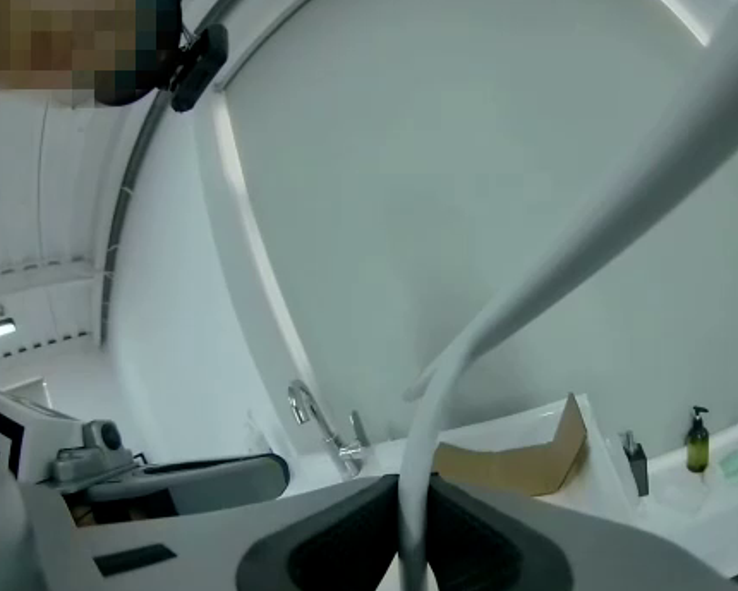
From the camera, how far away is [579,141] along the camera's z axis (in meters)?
0.438

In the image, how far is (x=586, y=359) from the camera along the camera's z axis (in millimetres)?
452

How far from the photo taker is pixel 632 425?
1.247ft

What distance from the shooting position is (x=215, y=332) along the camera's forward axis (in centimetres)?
87.7

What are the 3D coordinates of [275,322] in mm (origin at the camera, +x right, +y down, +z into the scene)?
(-323, 85, 887)

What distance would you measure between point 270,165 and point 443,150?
637mm

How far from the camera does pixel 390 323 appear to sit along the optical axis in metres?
0.711

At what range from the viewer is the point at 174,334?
1117mm

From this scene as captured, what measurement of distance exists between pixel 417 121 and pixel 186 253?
3.090 ft

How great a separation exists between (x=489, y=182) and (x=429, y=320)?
367 mm

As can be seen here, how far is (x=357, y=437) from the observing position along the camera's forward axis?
0.511m

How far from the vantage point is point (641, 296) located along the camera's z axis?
0.384 m

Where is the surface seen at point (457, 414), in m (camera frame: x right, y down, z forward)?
(0.236, 0.322, 0.624)

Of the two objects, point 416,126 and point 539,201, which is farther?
point 416,126

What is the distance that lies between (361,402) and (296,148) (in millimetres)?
874

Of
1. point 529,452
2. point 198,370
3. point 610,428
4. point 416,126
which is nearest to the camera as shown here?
point 529,452

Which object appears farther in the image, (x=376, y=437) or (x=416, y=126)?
(x=376, y=437)

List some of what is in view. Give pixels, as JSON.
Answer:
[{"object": "blade", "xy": [620, 189]}]
